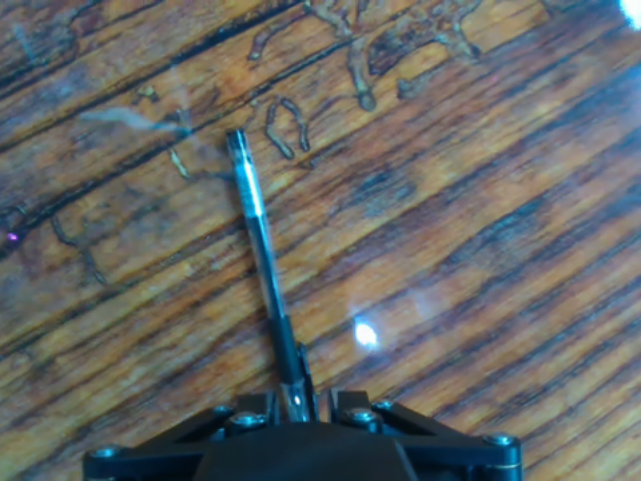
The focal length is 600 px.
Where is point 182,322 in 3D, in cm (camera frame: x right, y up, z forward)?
(-6.1, -3.6, 26.7)

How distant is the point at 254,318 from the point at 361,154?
88 mm

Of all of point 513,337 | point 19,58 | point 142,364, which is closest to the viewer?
point 19,58

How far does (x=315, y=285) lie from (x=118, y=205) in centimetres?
9.3

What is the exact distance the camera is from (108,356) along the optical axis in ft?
0.868

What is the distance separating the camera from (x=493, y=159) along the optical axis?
27.5 cm

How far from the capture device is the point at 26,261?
254 millimetres

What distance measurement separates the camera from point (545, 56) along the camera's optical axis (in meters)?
0.272

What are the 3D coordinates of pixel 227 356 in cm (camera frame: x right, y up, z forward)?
(-4.2, -5.2, 27.2)

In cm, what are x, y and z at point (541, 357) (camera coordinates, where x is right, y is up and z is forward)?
(10.5, -5.6, 29.1)

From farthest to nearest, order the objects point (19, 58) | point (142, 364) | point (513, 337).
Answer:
point (513, 337) > point (142, 364) > point (19, 58)

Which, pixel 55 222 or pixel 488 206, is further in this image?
pixel 488 206

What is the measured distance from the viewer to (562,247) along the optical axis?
11.21 inches

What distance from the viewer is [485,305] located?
0.284 metres

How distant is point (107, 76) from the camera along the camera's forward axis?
9.79 inches

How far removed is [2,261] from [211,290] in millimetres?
88

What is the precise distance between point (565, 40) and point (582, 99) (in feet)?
0.090

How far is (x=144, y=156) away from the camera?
0.836 feet

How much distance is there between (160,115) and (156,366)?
0.360 ft

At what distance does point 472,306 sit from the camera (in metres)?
0.283

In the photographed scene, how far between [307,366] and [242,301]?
1.69 inches

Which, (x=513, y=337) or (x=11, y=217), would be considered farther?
(x=513, y=337)
